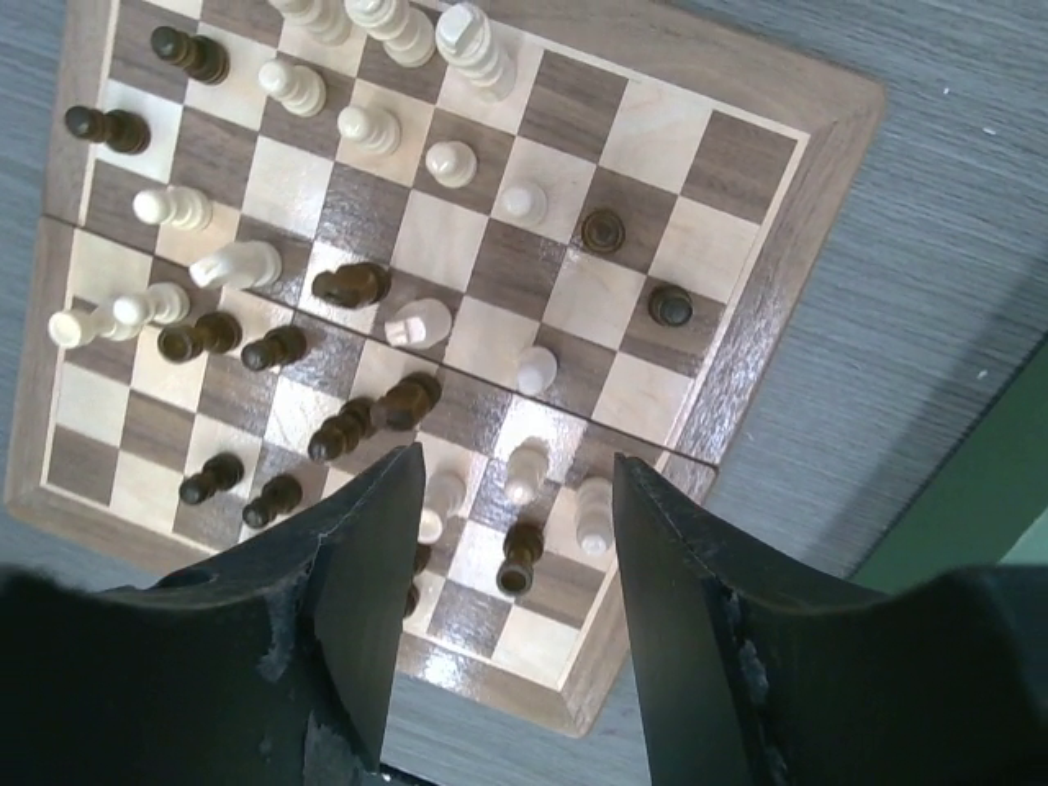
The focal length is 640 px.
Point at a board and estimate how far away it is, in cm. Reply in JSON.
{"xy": [711, 176], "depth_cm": 22.1}
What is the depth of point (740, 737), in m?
0.07
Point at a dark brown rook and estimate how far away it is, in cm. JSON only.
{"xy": [357, 285], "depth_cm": 21.3}
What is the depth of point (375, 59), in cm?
22.4
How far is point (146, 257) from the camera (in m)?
0.25
